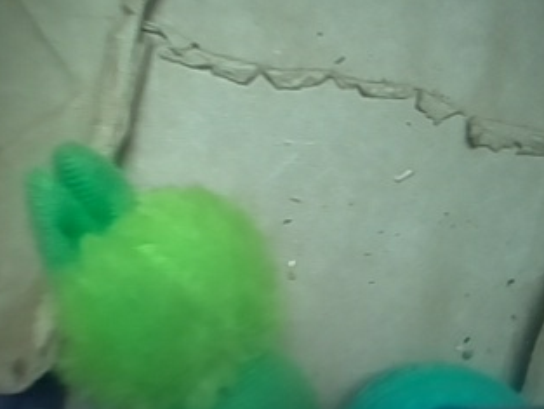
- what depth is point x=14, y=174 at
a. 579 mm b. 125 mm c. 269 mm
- b
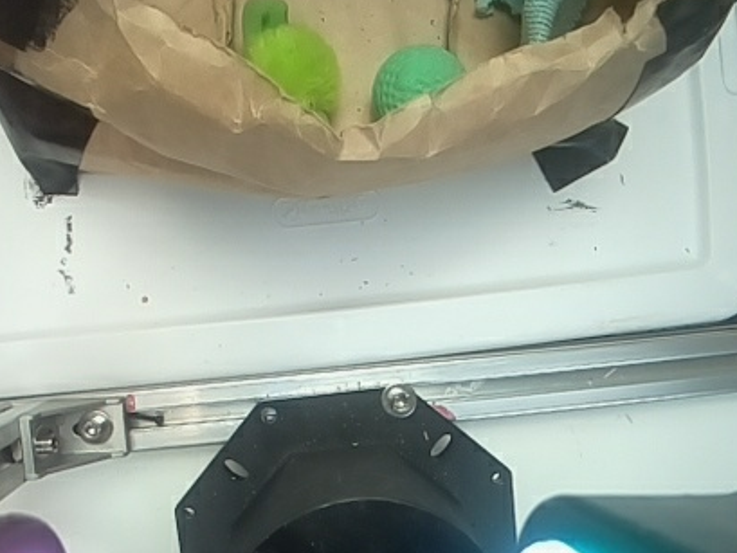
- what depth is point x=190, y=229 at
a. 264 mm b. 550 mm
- a
